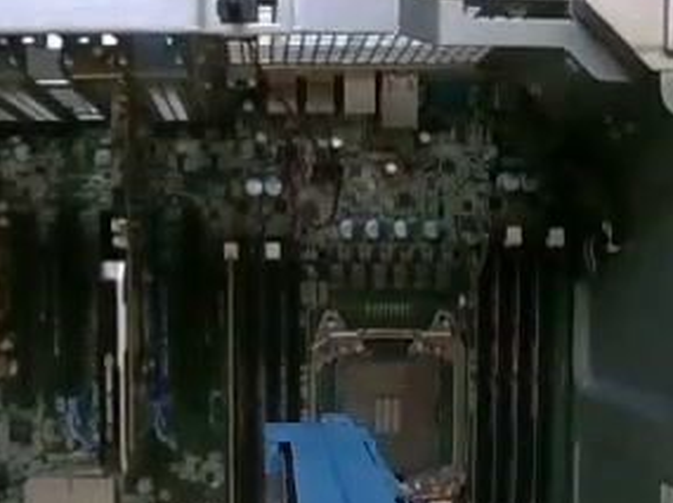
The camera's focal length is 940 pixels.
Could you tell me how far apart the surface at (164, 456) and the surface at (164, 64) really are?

~202 millimetres

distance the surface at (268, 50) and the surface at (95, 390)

~200 millimetres

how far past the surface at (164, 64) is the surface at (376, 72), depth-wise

~90 millimetres

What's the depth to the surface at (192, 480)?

~453 millimetres

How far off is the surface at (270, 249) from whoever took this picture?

~451 millimetres

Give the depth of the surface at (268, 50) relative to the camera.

~343 millimetres

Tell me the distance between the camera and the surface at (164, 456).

~452 millimetres

